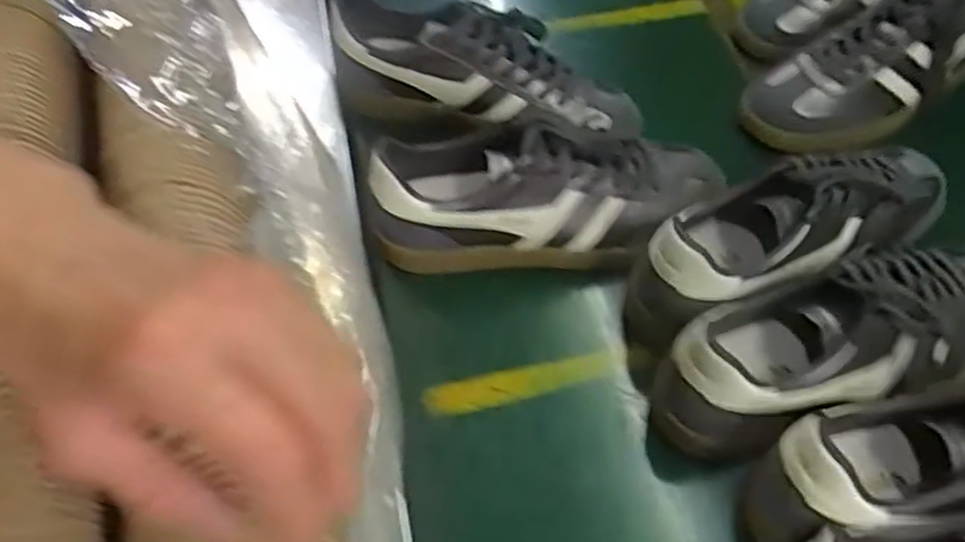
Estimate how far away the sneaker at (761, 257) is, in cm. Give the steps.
Edge pixels: (623, 310), (941, 170)
Real span across the view ~ 24.0 cm
Apparent span = sqrt((941 - 623)**2 + (310 - 170)**2) = 347 px
Focal length ~ 740 px
Depth = focal length * real span / apparent span = 740 * 24.0 / 347 = 51.2 cm
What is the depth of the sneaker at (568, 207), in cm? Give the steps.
Edge pixels: (373, 198), (725, 187)
Real span across the view ~ 25.7 cm
Apparent span = sqrt((725 - 373)**2 + (198 - 187)**2) = 352 px
Depth = focal length * real span / apparent span = 740 * 25.7 / 352 = 54.0 cm
